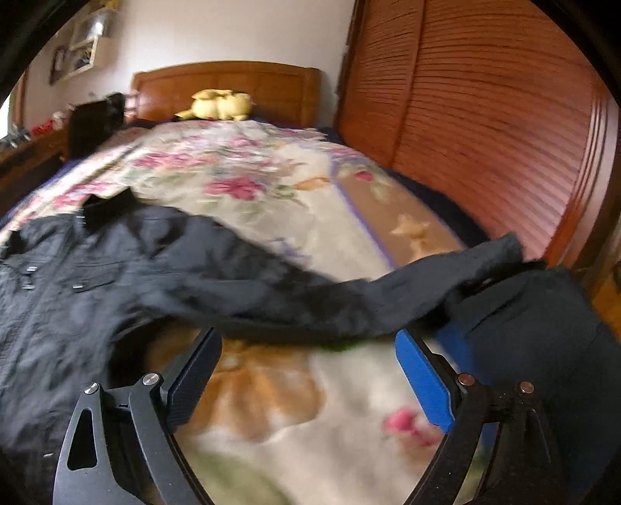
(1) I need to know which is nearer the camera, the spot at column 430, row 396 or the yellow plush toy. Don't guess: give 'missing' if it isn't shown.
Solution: That's the spot at column 430, row 396.
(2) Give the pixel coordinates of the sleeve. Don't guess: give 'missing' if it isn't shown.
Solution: column 311, row 295
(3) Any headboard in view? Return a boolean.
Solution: True
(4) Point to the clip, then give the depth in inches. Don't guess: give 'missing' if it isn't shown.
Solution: missing
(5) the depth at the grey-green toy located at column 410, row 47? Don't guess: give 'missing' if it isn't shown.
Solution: missing
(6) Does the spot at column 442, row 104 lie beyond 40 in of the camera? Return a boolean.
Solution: False
